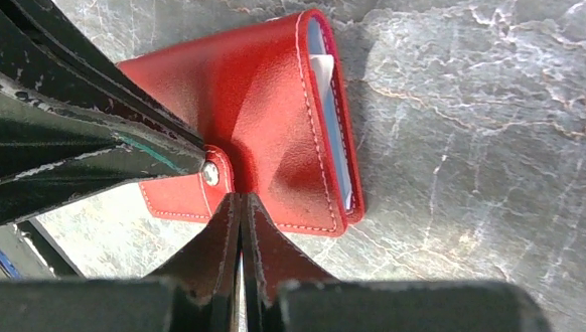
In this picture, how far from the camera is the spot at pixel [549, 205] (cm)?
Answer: Roughly 13.0 centimeters from the viewpoint.
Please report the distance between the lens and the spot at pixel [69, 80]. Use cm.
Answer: Somewhere near 10.6 centimeters.
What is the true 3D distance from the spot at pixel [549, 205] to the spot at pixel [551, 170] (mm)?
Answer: Around 11 millimeters.
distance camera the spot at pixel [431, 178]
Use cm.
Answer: 14.5 centimeters.
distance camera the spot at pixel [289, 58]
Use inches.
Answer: Roughly 5.0 inches.
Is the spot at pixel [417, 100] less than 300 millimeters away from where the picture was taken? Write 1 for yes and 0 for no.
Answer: 1
